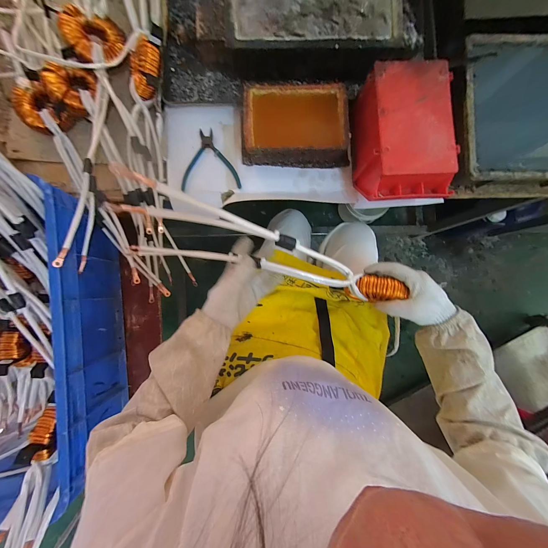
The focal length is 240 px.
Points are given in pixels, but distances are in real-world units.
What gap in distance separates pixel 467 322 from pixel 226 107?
617 mm

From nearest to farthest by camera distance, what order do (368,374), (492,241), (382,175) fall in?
(382,175), (368,374), (492,241)

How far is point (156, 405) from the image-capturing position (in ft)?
1.047

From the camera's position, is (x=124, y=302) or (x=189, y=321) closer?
(x=189, y=321)

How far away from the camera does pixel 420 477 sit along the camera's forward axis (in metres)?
0.214

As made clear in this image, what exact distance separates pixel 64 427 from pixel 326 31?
0.866 meters

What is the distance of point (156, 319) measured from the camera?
615 mm

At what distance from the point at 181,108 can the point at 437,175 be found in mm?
536

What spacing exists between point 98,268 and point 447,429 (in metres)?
0.752

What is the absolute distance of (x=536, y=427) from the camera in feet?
2.844

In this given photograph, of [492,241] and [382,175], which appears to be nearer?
[382,175]

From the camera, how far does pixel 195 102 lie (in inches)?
20.57

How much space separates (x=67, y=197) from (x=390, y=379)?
1.498 meters

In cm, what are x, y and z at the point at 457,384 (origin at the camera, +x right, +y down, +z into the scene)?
(28.0, 16.8, 36.2)

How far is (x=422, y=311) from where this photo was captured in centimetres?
36.2

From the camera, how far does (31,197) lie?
44.4 cm

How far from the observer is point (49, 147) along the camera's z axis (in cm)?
54.7

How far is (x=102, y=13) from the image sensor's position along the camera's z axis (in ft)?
1.627

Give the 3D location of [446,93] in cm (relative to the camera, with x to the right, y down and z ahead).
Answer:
(30.2, -31.7, 41.6)

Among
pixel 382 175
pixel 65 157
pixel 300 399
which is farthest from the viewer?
pixel 65 157

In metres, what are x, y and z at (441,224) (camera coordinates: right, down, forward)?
(0.812, -0.238, 1.148)

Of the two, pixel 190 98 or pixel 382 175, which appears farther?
pixel 190 98

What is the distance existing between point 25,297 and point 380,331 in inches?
26.94
